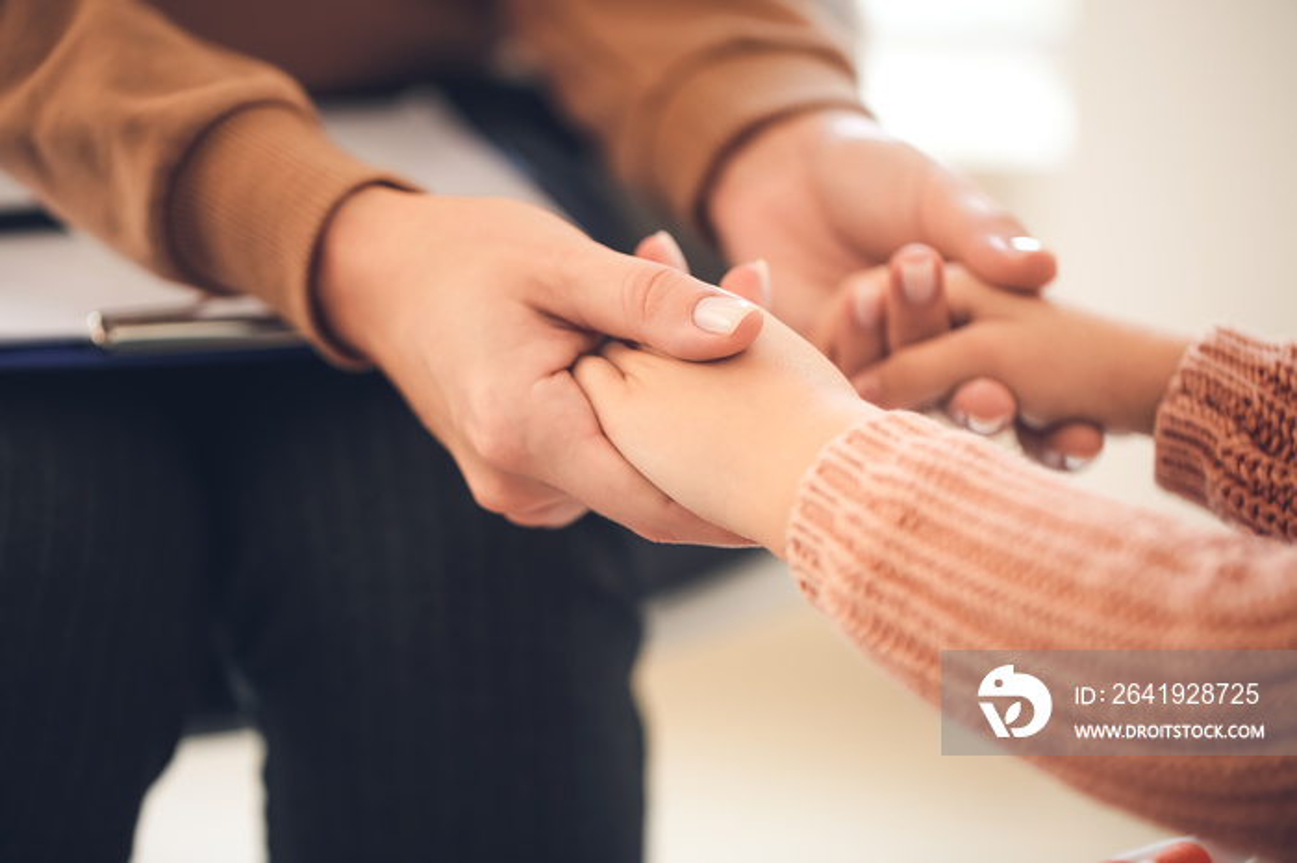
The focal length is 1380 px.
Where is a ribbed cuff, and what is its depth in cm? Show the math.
Pixel: (265, 210)
Edge pixels: (254, 106), (327, 358)
Apparent size = sqrt((327 - 254)**2 + (358 - 106)**2) = 262 px
Real size ~ 8.5 cm
Depth = focal length * real size / apparent size = 1380 * 8.5 / 262 = 44.8 cm
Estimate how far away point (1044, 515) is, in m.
0.31
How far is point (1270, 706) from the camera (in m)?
0.29
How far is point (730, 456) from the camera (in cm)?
36.3
